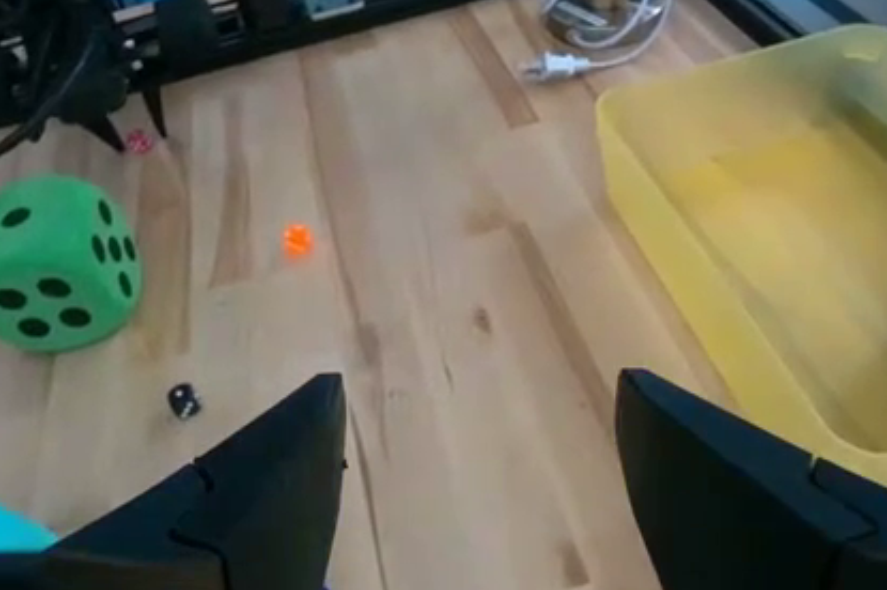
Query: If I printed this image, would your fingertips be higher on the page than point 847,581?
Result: Yes.
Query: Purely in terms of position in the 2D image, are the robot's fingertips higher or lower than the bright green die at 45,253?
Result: The robot's fingertips are lower in the 2D image.
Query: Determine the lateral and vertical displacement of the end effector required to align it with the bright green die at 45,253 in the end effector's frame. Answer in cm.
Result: Shift 22.3 centimetres to the left and 5.7 centimetres down.
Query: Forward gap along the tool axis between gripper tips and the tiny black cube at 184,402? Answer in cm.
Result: That'd be 24.0 centimetres.
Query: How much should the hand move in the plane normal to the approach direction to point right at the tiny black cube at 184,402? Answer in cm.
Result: The in-plane displacement from the gripper axis to the tiny black cube at 184,402 amounts to 14.6 centimetres to the left and 13.3 centimetres down.
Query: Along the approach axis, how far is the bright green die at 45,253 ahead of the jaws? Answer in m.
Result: It's 0.267 metres.
